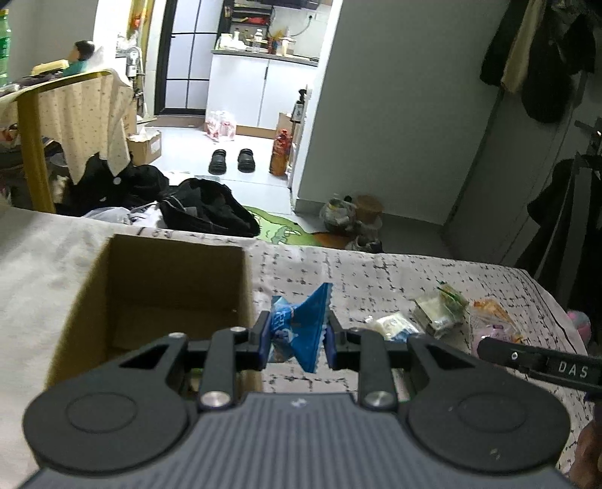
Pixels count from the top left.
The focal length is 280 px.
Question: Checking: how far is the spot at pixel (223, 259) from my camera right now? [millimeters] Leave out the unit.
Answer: 288

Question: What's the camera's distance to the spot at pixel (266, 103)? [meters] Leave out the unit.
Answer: 2.165

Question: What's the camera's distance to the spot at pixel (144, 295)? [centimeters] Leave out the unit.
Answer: 28.9

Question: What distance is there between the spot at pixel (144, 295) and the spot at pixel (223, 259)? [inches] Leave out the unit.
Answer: 4.3

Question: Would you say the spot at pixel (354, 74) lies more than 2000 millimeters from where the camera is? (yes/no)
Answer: No

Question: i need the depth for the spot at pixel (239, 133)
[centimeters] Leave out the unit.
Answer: 228.4

